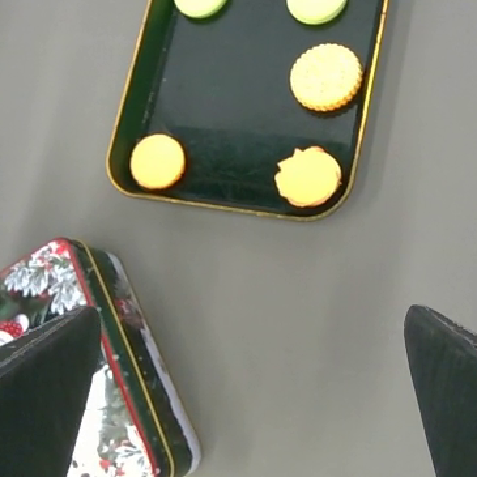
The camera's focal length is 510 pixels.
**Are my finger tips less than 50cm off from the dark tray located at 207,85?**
yep

